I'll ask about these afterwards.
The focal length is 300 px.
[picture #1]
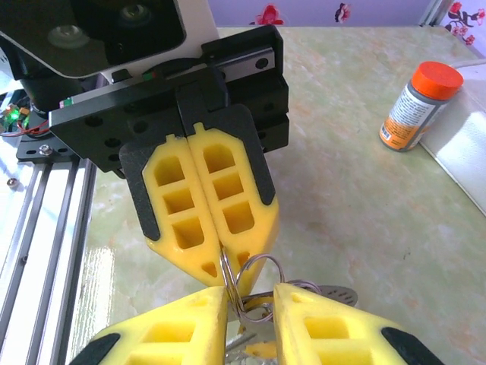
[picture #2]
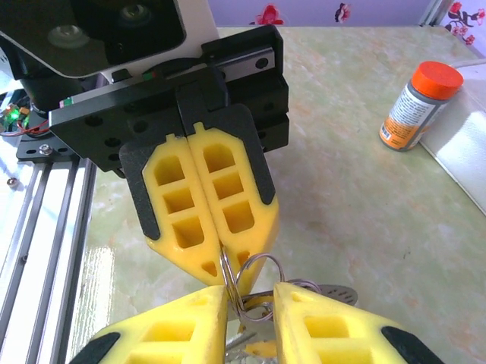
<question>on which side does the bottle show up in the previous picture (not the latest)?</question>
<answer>right</answer>
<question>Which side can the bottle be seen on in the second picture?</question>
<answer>right</answer>
